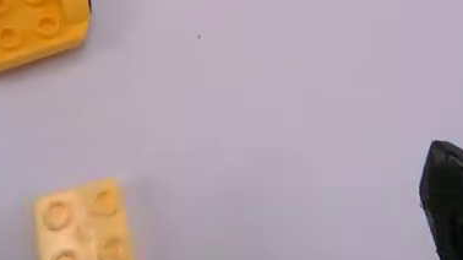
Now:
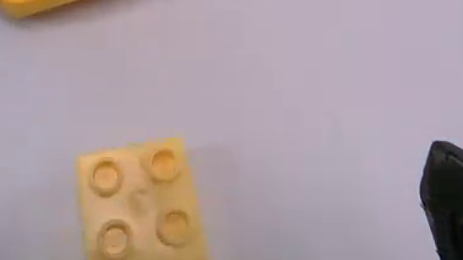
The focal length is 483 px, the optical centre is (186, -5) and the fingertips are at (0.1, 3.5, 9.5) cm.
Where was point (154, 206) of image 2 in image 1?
[95, 236]
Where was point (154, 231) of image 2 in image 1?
[96, 255]
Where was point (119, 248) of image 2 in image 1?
out of view
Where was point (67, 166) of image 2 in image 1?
[22, 205]
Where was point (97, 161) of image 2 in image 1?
[50, 203]
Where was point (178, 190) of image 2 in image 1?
[115, 222]
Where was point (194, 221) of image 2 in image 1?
[127, 246]
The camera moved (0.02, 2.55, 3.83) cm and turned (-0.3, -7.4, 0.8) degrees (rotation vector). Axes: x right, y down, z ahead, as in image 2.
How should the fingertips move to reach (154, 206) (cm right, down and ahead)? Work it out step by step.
Match in image 1: (95, 236)
Lens distortion: small
Without the rotation = (95, 236) rotated by (0.3, 7.4, -0.8) degrees = (162, 230)
Shift in y = 230 - 206 = 24 px
Pixels from centre = 230 - (-5) = 235 px
Depth = (focal length · move down - pixels from centre · move ahead) / shift = (483 · 2.55 - 235 · 3.83) / 24 = (1231.65 - 900.05) / 24 = 331.6 / 24 = 13.8 cm
Right of the camera = (x - centre x) · depth / focal length = (154 - 186) · 13.8 / 483 = -0.9 cm
Down from the camera = (y - centre y) · depth / focal length = (206 - (-5)) · 13.8 / 483 = 6.0 cm
Offset = (right, down, depth) - fingertips = (-0.9, 6.0, 13.8) - (0.1, 3.5, 9.5) = (-1.0, 2.5, 4.3) cm
Would the fingertips close on that exact spot? no
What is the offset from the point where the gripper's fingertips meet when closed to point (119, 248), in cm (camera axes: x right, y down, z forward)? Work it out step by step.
Match in image 1: out of view, so can't triangulate
Depth by eye ≈ 12.3 cm
Right of the camera = (x - centre x) · depth / focal length = (119 - 186) · 12.3 / 483 = -1.7 cm
Down from the camera = (y - centre y) · depth / focal length = (248 - (-5)) · 12.3 / 483 = 6.4 cm
Offset = (right, down, depth) - fingertips = (-1.7, 6.4, 12.3) - (0.1, 3.5, 9.5) = (-1.8, 2.9, 2.8) cm
Would the fingertips close on that exact spot? no
